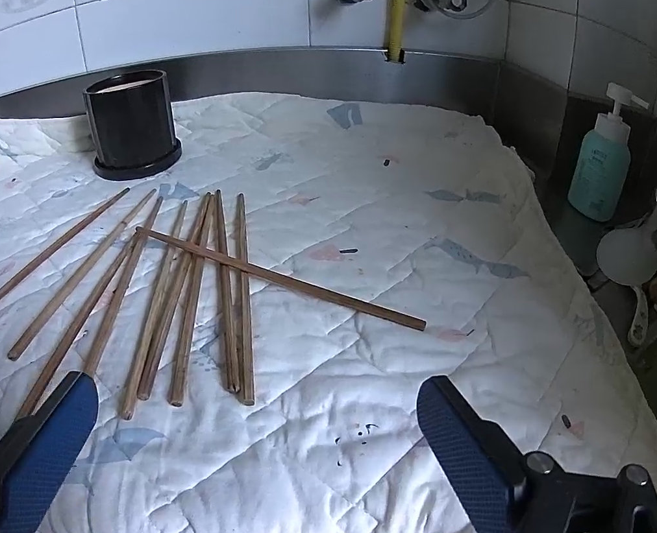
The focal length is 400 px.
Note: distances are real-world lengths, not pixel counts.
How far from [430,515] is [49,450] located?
0.172m

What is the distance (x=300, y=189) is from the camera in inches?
15.61

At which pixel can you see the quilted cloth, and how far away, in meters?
[350,492], 0.173 meters

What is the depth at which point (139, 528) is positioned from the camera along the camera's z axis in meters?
0.147

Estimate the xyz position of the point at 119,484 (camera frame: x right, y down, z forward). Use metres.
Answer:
(-0.100, 0.113, 0.160)

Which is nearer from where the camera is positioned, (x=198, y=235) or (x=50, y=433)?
(x=50, y=433)

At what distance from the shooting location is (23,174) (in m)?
0.424

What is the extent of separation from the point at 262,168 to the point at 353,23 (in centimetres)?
26.9

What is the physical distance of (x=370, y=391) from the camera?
219mm

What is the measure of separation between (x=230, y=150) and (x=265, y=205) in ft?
0.477

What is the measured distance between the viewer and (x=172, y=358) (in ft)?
0.740

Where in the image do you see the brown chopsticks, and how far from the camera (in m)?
(191, 309), 0.254 m

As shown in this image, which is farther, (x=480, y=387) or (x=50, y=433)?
(x=480, y=387)

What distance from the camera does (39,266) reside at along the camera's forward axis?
0.934 feet

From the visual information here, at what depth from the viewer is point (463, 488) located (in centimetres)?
8.1

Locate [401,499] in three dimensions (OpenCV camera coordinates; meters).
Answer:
(0.041, 0.113, 0.170)

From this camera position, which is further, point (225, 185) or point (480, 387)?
point (225, 185)

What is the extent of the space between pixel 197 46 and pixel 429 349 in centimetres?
48.6

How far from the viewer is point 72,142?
47.1 centimetres
